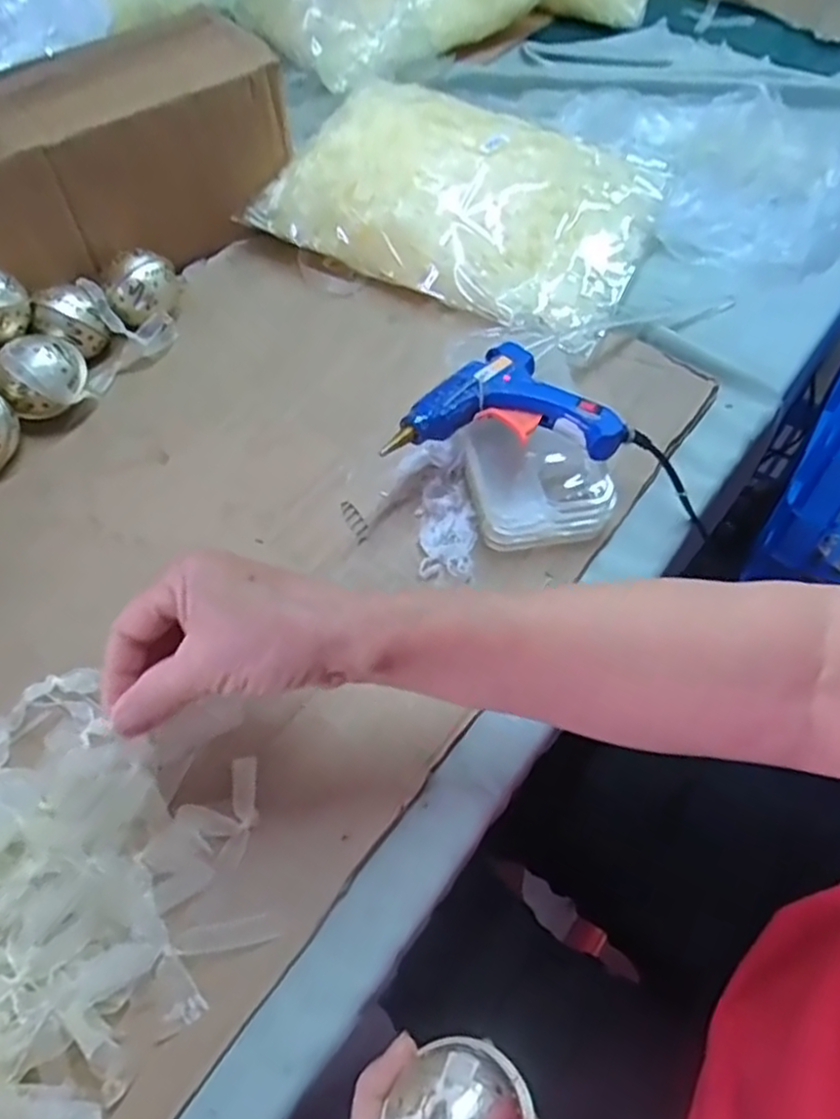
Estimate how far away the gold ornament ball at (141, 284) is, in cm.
55.6
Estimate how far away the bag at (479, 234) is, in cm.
60.0
